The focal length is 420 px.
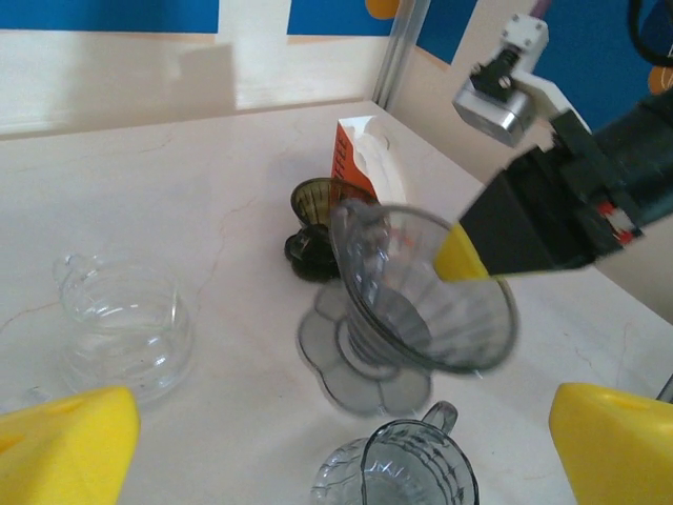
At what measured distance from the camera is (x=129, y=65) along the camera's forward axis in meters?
0.576

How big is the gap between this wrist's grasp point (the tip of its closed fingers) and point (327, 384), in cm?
30.3

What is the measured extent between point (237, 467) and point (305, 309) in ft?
0.561

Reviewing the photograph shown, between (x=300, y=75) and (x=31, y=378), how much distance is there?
0.639 meters

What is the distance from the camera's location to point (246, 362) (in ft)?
1.263

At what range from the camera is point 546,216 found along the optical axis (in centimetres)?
20.6

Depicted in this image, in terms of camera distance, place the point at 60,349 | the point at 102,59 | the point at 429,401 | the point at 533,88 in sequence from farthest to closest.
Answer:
the point at 102,59 > the point at 429,401 > the point at 60,349 > the point at 533,88

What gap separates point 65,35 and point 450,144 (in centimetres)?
66.4

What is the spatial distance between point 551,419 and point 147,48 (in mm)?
662

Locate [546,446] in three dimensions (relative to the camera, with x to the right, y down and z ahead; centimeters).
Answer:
(20.2, 18.8, 39.5)

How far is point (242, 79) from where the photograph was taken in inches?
27.48

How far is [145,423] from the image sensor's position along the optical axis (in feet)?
1.069

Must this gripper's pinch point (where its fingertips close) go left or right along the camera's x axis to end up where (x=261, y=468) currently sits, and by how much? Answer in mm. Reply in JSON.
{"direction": "left", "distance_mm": 61}

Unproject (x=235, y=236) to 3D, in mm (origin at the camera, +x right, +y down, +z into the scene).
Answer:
(-124, -19, 501)

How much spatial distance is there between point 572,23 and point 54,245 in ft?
2.521

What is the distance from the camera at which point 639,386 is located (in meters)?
0.479

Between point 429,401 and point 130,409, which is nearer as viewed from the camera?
point 130,409

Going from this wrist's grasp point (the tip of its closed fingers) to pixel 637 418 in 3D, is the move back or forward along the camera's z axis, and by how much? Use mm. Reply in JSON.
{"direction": "back", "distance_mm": 22}

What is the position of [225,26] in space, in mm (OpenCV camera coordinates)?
(-170, -343, 625)

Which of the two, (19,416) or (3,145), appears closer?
(19,416)

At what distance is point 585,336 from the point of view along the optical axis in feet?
1.710

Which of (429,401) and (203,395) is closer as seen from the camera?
(203,395)

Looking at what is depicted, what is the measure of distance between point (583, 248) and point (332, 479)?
0.838 ft

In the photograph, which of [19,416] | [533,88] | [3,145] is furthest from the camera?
[3,145]

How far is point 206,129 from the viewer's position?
25.85 inches

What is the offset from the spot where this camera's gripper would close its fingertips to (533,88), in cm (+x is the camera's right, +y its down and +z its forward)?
(10.4, -12.2, 12.6)

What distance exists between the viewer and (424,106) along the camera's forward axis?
0.870 meters
